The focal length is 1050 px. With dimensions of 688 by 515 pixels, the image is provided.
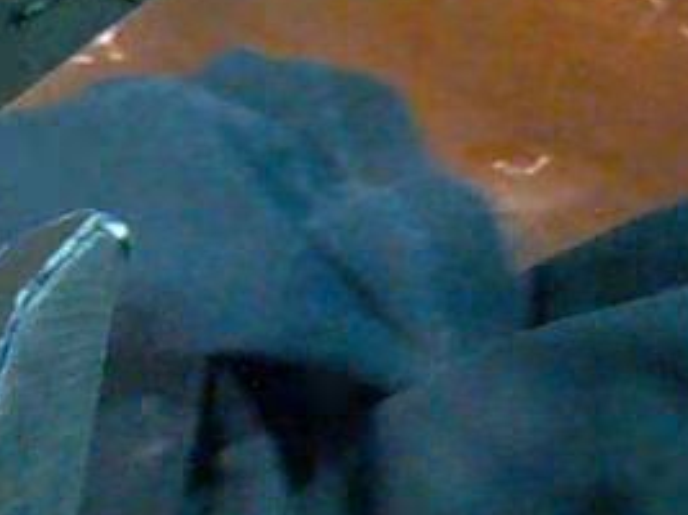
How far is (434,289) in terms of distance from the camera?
8.95 inches

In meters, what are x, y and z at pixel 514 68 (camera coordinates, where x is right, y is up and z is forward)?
(0.061, 0.069, 0.374)

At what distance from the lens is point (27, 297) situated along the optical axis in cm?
8.8

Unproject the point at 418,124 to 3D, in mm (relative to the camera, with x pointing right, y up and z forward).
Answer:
(25, 45, 350)

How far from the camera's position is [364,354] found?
0.209 metres

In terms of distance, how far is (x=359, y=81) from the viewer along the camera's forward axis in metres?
0.332

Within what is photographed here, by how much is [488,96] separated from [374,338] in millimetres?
172

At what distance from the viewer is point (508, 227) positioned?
13.01 inches

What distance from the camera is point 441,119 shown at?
1.164 ft

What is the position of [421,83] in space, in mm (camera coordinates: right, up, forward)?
(27, 61, 363)

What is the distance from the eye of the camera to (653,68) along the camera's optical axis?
37.7 cm

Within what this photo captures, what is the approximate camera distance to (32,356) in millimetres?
86

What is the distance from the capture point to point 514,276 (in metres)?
0.249
